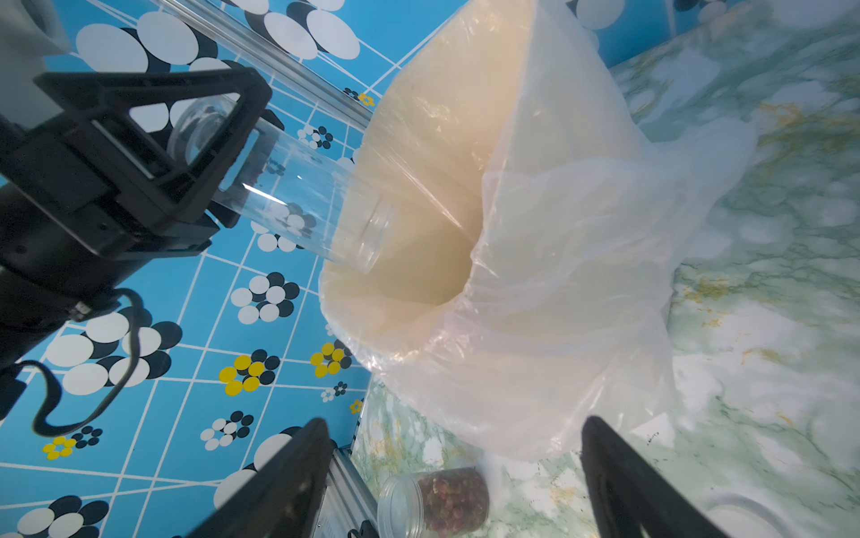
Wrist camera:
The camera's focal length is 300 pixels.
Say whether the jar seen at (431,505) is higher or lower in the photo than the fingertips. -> In the photo, the jar seen at (431,505) appears lower than the fingertips.
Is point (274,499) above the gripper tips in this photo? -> No.
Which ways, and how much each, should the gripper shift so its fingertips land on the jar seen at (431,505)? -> About 19mm left, 281mm down and 121mm forward.
